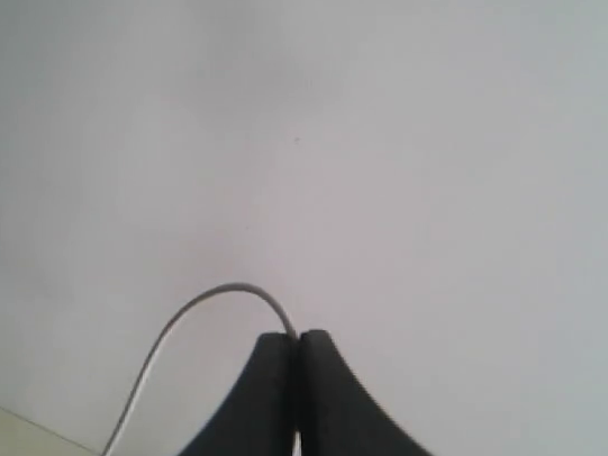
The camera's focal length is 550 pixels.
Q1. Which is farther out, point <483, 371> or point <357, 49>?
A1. Point <483, 371>

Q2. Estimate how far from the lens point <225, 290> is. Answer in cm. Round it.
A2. About 61 centimetres

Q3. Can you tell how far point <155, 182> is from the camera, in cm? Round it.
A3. About 57 centimetres

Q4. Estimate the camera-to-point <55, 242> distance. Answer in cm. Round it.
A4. About 63 centimetres

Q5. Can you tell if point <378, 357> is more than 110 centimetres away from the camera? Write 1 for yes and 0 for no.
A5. 0

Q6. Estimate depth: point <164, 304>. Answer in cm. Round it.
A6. About 64 centimetres

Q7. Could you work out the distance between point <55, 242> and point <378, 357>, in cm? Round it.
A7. About 39 centimetres

